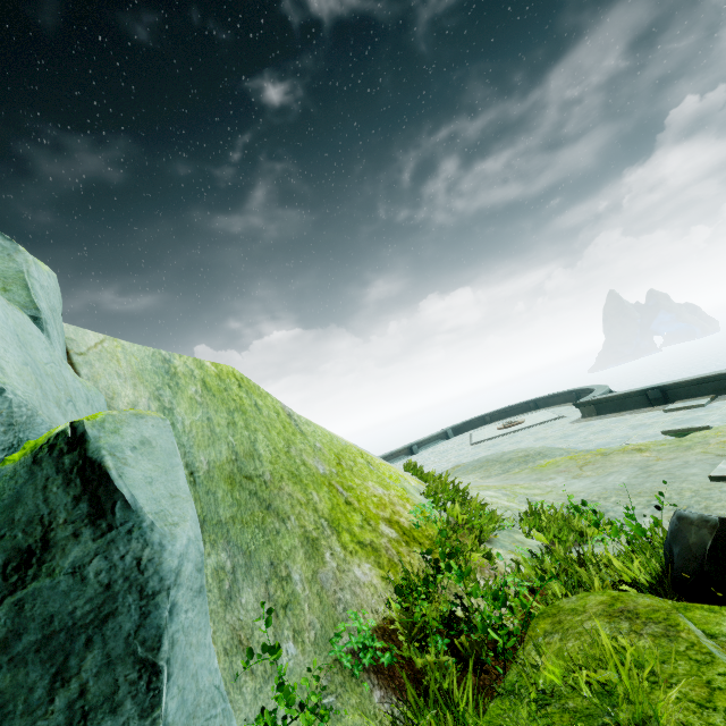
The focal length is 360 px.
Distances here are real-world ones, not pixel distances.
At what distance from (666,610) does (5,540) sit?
4119 mm

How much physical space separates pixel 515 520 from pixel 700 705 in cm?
521

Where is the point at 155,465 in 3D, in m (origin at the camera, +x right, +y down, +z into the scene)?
(-1.60, 0.79, 2.81)

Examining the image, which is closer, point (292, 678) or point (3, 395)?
point (3, 395)

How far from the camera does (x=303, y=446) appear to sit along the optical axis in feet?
17.7

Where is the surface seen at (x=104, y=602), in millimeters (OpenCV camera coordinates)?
(-1586, 1474, 2230)

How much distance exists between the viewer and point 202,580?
8.66 feet

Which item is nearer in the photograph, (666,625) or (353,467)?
(666,625)

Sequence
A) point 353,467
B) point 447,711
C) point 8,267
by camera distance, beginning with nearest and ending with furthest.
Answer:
point 447,711
point 8,267
point 353,467

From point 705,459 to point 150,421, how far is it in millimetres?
9948

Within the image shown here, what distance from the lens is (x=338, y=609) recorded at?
11.8 ft

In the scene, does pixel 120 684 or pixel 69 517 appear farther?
pixel 69 517

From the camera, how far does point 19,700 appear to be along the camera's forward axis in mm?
2002

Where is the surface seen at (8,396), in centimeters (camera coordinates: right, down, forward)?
(-244, 23, 250)

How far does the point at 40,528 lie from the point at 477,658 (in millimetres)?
3572

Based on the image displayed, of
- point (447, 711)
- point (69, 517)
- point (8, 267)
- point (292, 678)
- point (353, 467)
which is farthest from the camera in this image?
point (353, 467)

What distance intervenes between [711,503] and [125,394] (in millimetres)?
8764

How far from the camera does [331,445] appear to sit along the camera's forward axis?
19.1ft

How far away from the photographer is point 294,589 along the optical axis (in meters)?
3.70

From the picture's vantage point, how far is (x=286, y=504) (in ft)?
14.4

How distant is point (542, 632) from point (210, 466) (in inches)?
146

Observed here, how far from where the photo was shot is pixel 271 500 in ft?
14.4

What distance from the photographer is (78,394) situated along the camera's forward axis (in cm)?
378
